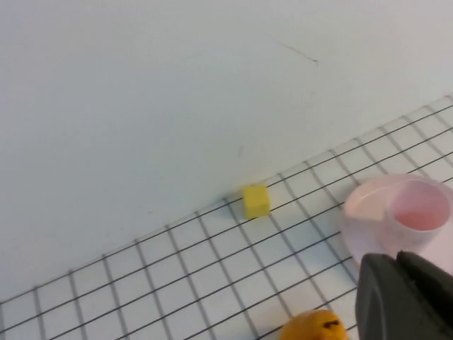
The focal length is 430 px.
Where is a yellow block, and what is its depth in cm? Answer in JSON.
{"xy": [257, 203], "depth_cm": 64.5}
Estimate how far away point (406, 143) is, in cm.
74.3
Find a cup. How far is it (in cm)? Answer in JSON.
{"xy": [419, 205], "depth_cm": 62.3}
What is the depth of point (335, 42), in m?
0.541
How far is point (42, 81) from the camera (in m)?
0.397
